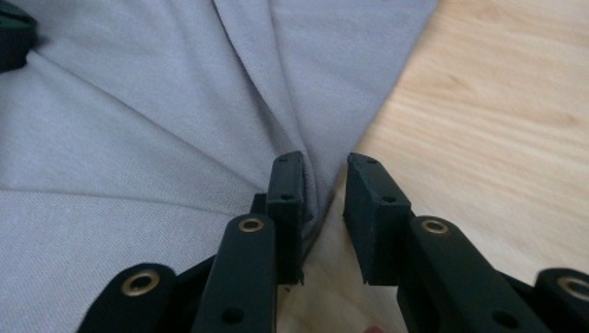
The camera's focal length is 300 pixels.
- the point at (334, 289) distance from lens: 10.0 centimeters
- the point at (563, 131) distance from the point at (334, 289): 12.1 centimeters
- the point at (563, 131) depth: 12.9 centimeters
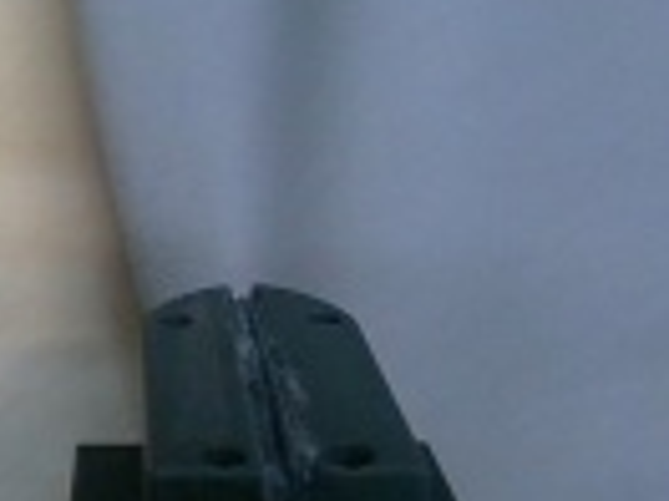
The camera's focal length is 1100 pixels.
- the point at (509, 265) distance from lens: 14.3 centimeters
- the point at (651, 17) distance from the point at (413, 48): 5.1 centimeters
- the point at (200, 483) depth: 7.7 centimeters
